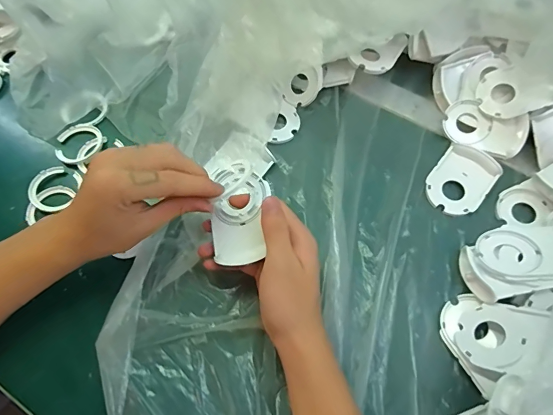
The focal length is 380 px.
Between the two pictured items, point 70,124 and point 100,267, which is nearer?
point 100,267

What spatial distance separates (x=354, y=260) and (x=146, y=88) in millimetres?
317

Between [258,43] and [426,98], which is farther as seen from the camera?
[426,98]

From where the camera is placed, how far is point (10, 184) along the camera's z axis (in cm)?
39.6

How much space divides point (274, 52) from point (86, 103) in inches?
8.97

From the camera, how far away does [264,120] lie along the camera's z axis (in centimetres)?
39.8

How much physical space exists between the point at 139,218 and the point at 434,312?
0.878ft

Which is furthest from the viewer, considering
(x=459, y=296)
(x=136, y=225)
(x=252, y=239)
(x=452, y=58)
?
(x=452, y=58)

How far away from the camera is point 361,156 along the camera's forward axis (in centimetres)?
41.8

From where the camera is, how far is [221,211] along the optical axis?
0.334m

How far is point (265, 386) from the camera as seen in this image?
0.317 meters

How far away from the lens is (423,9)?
39.8 cm

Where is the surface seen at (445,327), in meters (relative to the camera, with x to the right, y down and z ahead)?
(0.151, 0.107, 0.338)

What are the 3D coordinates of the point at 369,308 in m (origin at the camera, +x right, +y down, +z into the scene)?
(0.085, 0.093, 0.348)

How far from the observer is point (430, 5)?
0.394 metres

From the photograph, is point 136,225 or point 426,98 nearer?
point 136,225

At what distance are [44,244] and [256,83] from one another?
0.236 metres

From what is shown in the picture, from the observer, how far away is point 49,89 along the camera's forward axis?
0.439 m

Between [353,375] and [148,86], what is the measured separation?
389 millimetres

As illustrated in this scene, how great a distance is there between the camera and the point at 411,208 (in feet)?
1.270

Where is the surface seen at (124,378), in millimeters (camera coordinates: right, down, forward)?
(-117, 132, 293)

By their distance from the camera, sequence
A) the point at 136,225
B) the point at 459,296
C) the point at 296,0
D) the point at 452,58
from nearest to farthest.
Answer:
the point at 136,225, the point at 459,296, the point at 296,0, the point at 452,58

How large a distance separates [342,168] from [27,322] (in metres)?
0.336
